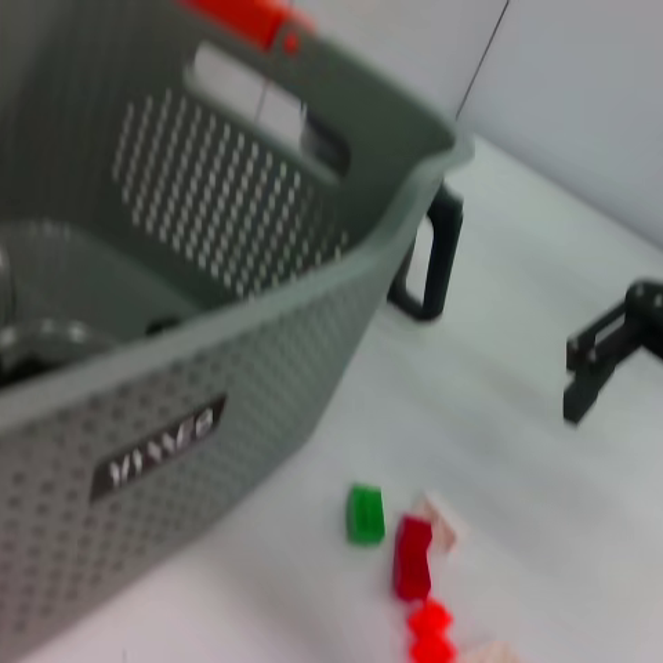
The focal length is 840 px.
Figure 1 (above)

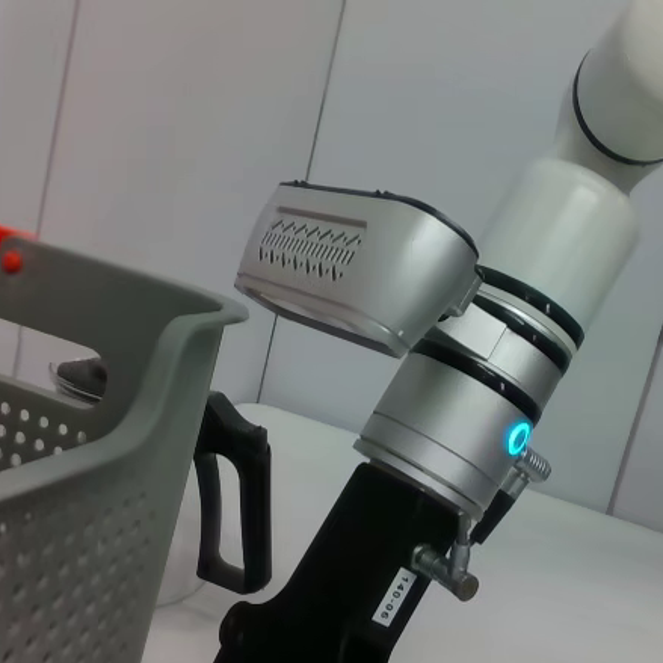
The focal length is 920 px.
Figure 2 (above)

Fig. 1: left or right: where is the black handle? Right.
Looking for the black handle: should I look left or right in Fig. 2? Left.
